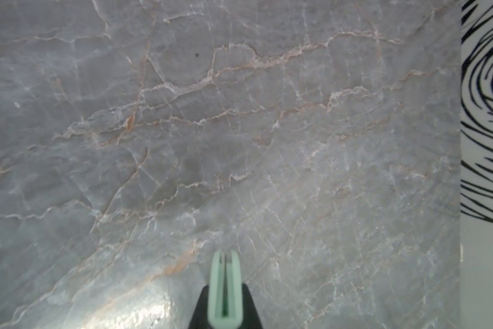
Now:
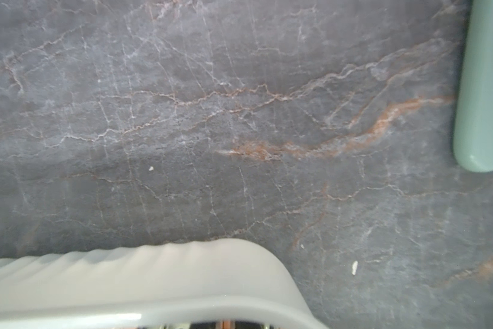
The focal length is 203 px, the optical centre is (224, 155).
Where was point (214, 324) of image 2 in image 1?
moved
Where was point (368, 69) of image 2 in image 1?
[44, 301]
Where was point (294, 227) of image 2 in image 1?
out of view
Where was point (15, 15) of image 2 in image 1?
out of view
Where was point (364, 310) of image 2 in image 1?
out of view
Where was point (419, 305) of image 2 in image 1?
out of view
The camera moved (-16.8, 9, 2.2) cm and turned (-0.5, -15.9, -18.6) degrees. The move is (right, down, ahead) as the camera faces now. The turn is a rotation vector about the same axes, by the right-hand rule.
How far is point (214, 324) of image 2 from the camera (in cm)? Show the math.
Same point in image 1: it moved, so can't triangulate
Estimated depth ≈ 7.2 cm
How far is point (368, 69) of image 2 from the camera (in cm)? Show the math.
Same point in image 1: (44, 301)
Lens distortion: small, but non-square pixels can throw off triangulation
Estimated depth ≈ 11.7 cm
